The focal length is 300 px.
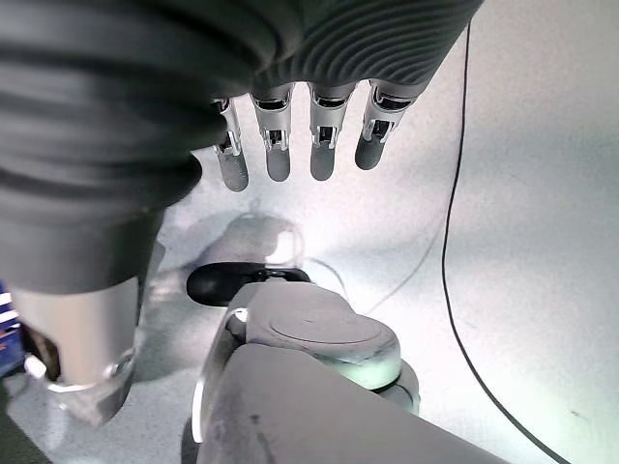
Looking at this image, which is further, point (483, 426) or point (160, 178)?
point (483, 426)

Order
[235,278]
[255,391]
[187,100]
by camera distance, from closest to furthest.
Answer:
[187,100], [255,391], [235,278]

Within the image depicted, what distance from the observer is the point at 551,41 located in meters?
0.552

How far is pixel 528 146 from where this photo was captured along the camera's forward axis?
553 mm

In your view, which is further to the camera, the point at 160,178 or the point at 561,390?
the point at 561,390

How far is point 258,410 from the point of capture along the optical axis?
0.098 meters

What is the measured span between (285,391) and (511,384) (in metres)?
0.630

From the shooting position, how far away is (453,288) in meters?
0.549

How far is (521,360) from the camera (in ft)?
1.823

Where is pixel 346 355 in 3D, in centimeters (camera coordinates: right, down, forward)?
(2.4, 5.1, 14.3)

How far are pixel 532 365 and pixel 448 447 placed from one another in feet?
2.114

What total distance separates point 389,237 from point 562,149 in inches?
14.11

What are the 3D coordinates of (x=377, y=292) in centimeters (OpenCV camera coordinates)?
(14.6, 8.1, 53.9)

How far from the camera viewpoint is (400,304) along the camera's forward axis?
1.778ft

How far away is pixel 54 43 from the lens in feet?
0.111

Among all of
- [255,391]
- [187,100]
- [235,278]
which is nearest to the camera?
[187,100]

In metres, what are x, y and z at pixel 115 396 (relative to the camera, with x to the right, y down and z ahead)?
(-0.049, 0.041, 0.083)

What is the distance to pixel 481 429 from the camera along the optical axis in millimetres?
549

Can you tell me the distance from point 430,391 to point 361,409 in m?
0.544

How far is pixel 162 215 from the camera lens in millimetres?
64

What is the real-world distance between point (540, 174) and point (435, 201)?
0.653ft

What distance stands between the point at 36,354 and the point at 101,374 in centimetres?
1.5

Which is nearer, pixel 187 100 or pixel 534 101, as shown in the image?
pixel 187 100
